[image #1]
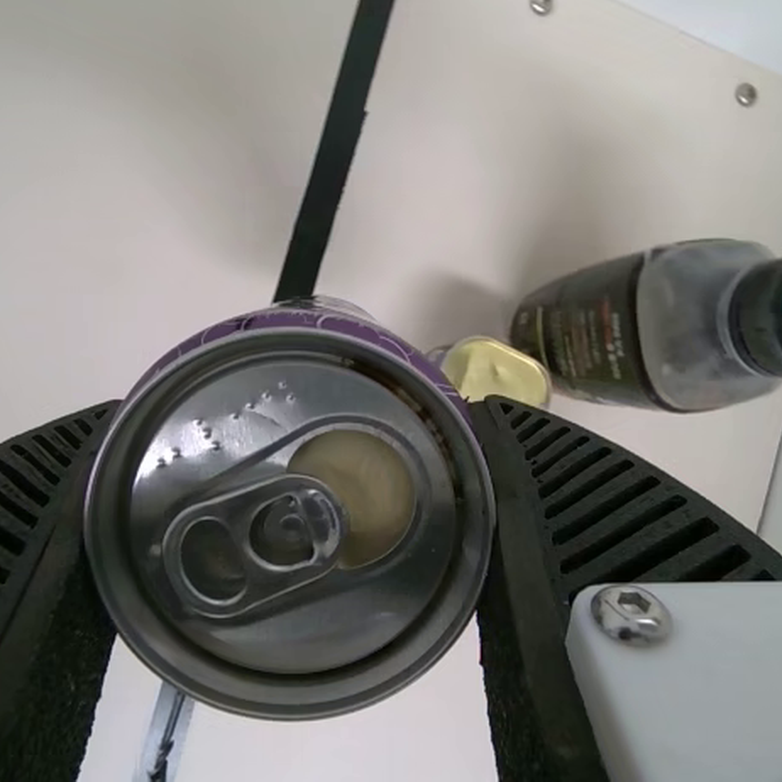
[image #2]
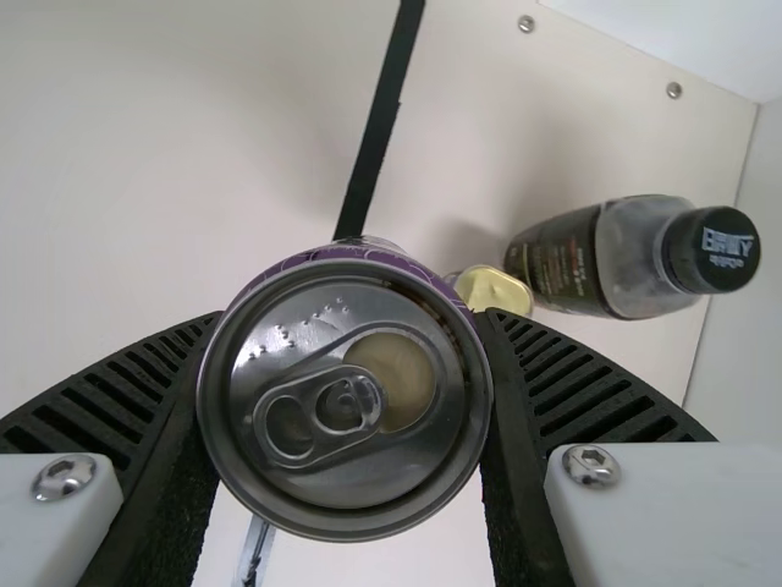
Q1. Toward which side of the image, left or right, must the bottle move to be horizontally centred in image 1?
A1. left

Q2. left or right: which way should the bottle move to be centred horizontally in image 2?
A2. left

